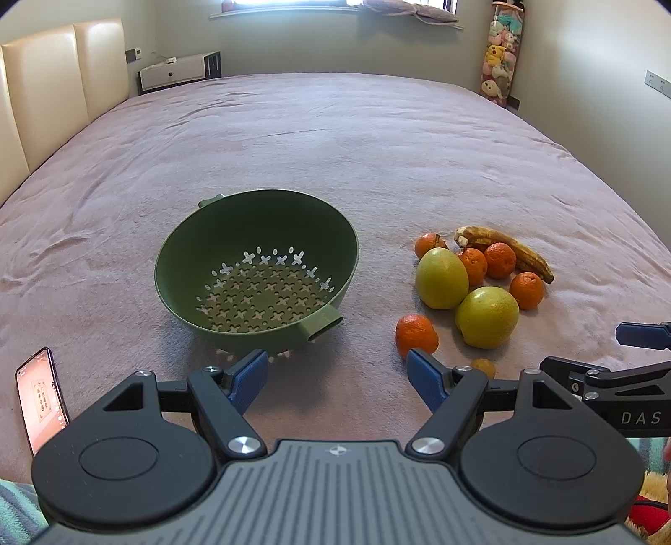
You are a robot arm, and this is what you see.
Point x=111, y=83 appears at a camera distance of 1.03 m.
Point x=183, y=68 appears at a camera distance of 1.46 m.
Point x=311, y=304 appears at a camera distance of 0.34 m.
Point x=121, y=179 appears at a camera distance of 0.55 m.
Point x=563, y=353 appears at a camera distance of 0.30 m.
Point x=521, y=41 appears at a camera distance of 1.61 m.
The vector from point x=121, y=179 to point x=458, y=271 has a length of 0.69 m.
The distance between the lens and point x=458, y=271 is 0.32 m.
